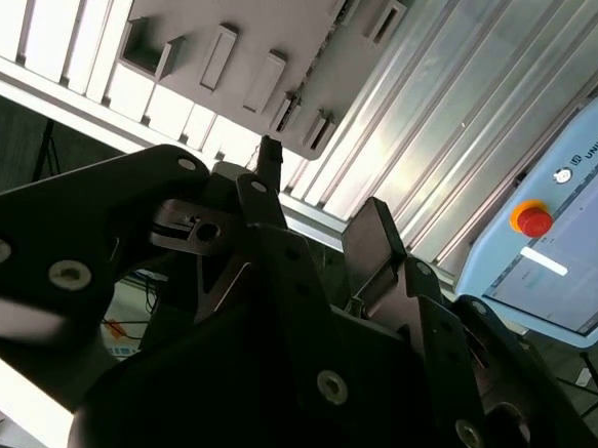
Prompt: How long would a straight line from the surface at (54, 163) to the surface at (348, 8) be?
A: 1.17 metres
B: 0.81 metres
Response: A

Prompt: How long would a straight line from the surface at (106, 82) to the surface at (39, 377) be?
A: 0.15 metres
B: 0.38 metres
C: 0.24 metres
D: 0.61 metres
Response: B

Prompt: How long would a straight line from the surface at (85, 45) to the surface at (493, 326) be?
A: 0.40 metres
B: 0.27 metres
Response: A

